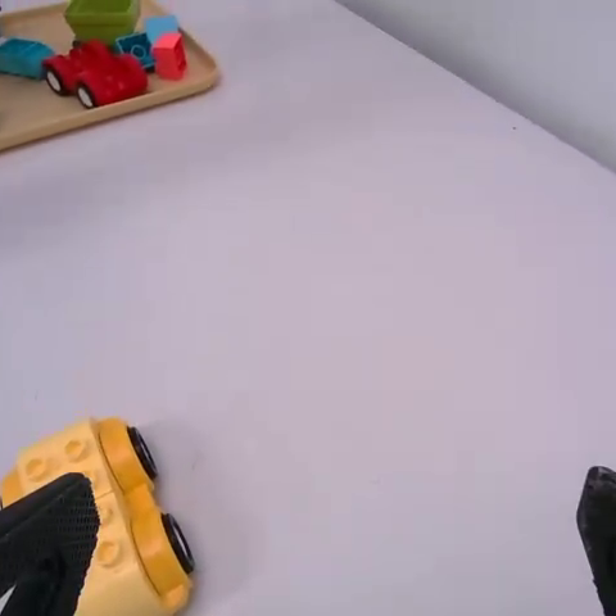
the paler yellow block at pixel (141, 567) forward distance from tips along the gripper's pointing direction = 2.3in
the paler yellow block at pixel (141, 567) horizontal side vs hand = left
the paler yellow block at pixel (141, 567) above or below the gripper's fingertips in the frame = below
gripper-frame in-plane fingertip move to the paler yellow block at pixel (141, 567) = 2.9in to the left, 3.8in down
